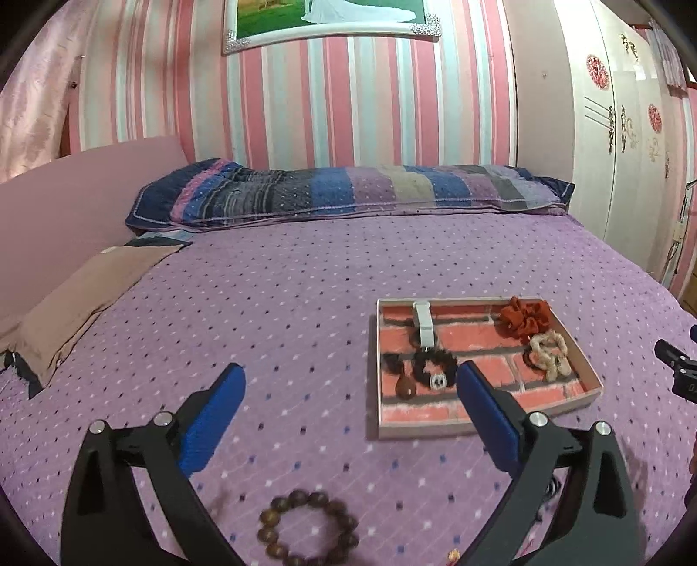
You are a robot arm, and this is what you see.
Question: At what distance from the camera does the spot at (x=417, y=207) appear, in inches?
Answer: 39.6 inches, roughly.

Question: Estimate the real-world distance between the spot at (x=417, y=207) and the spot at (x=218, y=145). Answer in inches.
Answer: roughly 53.4 inches

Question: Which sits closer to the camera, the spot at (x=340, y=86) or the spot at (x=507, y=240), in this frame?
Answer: The spot at (x=507, y=240), it seems.

